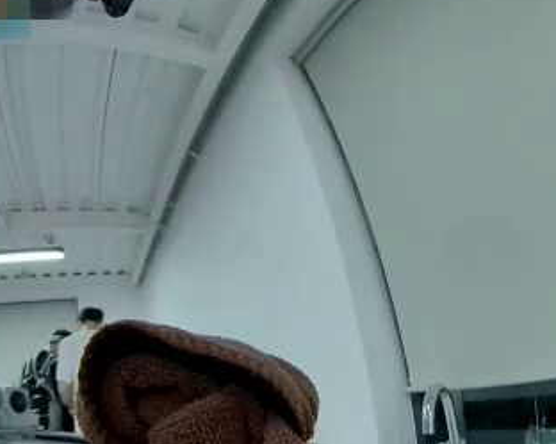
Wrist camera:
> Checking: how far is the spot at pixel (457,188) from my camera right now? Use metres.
0.775
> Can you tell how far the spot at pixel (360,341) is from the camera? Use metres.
0.768
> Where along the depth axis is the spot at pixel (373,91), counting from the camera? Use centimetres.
107.7
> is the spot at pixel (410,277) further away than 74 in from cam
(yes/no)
no
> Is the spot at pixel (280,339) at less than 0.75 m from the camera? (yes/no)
no
